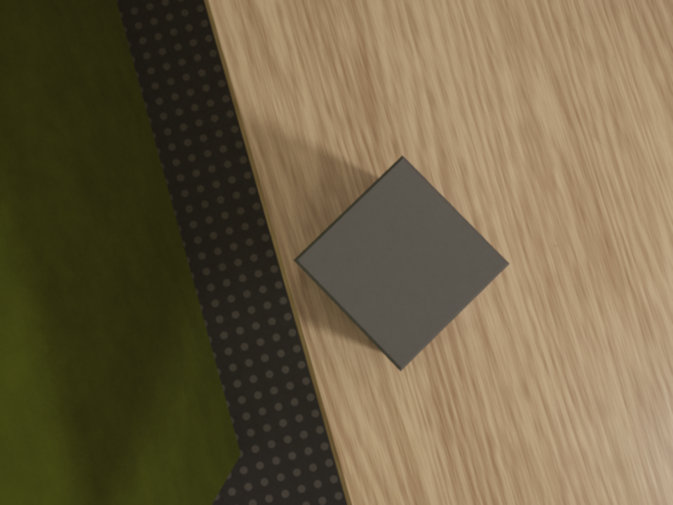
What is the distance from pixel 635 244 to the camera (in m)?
0.243

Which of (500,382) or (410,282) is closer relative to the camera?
(410,282)

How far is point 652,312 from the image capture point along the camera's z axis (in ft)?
0.790

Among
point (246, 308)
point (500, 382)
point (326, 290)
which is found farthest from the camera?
point (246, 308)

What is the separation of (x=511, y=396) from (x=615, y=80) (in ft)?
0.465

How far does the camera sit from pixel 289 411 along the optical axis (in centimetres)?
94.5

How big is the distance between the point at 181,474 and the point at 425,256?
21.90 inches

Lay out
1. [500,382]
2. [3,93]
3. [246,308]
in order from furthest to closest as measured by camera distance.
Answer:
[246,308] → [3,93] → [500,382]

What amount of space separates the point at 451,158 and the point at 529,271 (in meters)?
0.058

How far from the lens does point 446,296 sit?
0.624 feet

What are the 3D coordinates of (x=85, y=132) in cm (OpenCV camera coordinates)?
(-28.5, -13.7, 65.6)

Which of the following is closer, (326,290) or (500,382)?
(326,290)

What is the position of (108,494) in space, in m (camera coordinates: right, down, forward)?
(-0.185, 0.196, 0.467)

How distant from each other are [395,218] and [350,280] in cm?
2.6

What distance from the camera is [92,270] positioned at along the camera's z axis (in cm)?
56.3

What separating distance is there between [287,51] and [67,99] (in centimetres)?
47.5

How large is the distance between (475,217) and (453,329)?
0.048 meters

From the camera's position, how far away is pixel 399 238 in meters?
0.192

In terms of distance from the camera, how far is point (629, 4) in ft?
0.819

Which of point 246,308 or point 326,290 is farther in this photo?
point 246,308

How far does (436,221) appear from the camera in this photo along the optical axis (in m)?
0.192

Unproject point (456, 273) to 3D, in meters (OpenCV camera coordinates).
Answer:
(0.040, 0.007, 0.191)

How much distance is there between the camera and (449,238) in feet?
0.629
